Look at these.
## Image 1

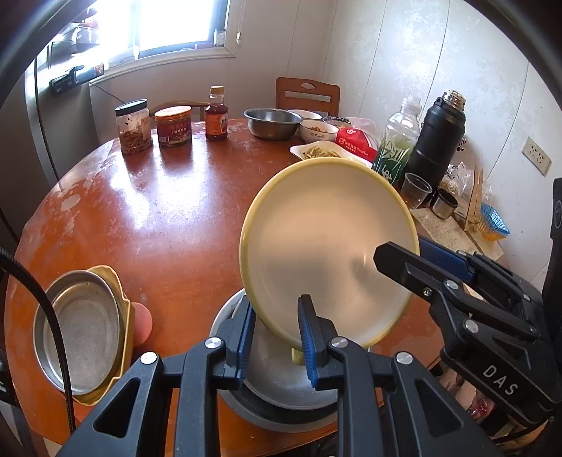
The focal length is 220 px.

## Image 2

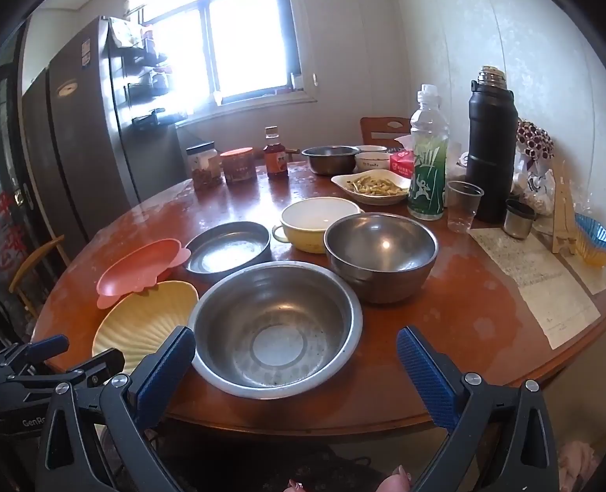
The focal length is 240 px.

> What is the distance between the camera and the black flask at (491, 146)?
296 mm
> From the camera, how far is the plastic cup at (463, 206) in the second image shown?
314 mm
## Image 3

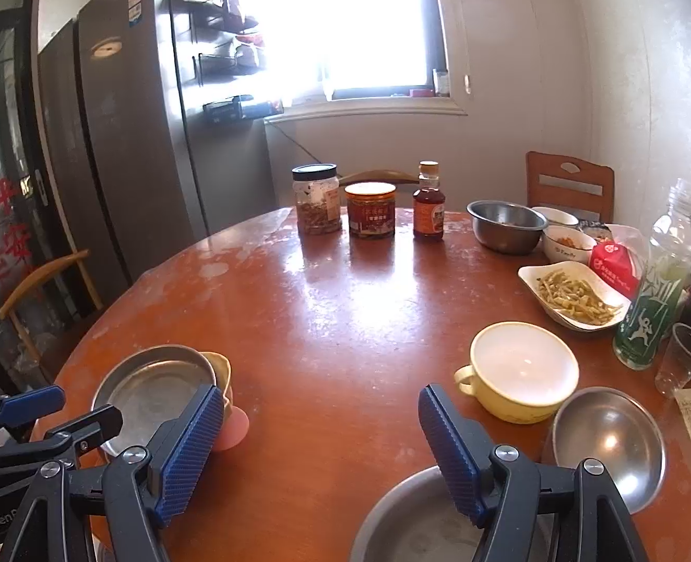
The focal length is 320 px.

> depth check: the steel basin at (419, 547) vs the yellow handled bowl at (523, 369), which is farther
the yellow handled bowl
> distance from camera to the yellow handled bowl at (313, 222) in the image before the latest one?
369 mm
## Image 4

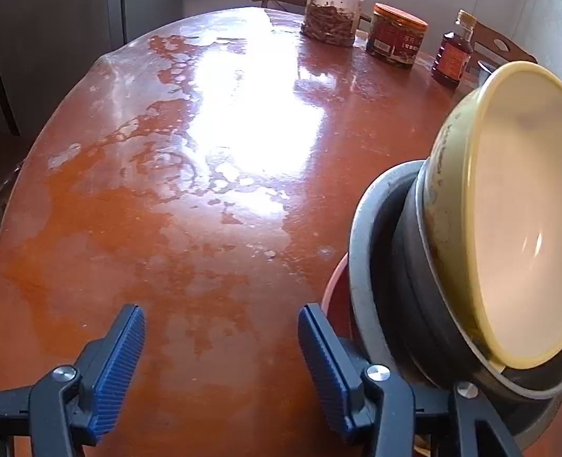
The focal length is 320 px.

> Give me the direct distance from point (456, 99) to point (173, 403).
579 mm
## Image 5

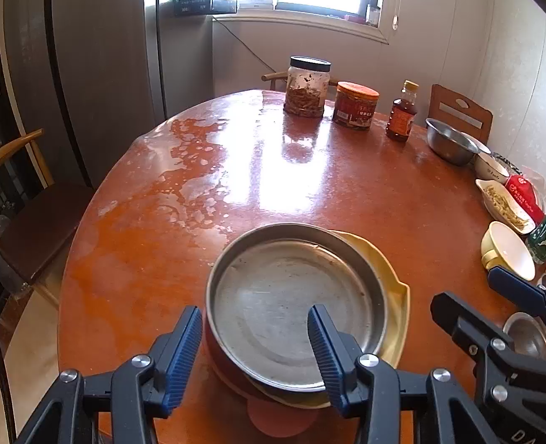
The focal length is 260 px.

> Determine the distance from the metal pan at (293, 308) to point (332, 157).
315 mm
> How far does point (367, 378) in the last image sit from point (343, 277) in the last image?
149 mm
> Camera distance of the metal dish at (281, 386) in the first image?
150 mm
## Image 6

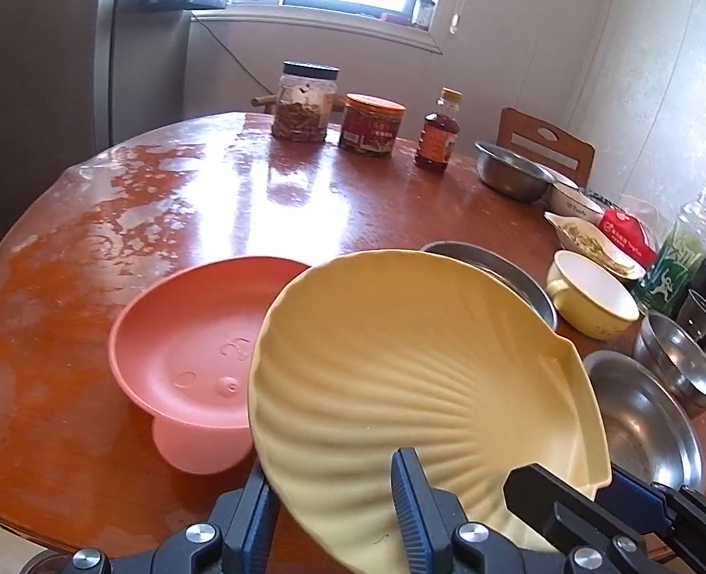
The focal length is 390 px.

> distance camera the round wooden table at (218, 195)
407 mm
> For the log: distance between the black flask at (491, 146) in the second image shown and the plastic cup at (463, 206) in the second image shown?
137 mm
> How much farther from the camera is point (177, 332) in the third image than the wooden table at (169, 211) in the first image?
86 mm
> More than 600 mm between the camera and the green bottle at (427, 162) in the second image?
no
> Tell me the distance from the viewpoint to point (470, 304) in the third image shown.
422 mm
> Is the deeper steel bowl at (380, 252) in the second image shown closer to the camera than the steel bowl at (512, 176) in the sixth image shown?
yes
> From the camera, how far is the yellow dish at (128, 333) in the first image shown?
140 mm
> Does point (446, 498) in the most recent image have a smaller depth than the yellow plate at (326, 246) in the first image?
yes
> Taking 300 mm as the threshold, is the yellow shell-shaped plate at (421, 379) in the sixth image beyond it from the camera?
no
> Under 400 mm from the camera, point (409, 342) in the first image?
yes
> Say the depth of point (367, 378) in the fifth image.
67 mm
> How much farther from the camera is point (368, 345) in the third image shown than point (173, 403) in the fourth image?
240 mm
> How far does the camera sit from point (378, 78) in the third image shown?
1286 mm
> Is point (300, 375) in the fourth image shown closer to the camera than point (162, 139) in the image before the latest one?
yes
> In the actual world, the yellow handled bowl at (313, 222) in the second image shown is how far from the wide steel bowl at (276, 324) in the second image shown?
184 mm
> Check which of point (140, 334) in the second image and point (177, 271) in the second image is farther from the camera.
point (177, 271) in the second image
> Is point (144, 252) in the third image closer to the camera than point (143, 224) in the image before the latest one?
no
